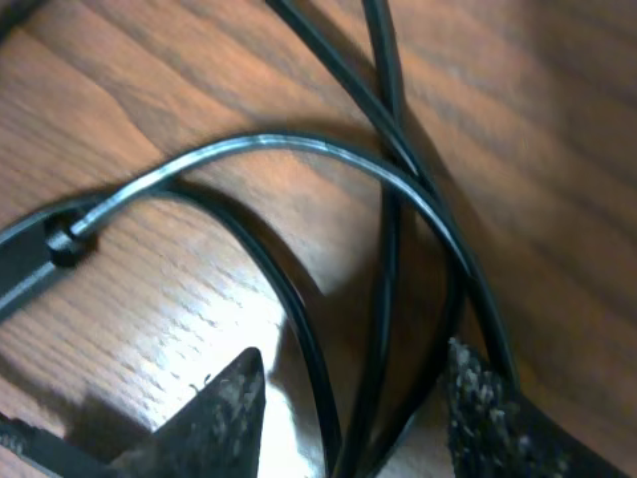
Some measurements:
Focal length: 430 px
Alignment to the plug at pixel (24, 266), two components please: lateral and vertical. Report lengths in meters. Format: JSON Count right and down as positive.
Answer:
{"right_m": -0.082, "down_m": -0.019}
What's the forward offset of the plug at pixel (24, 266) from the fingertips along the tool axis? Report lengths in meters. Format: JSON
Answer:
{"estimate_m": 0.023}
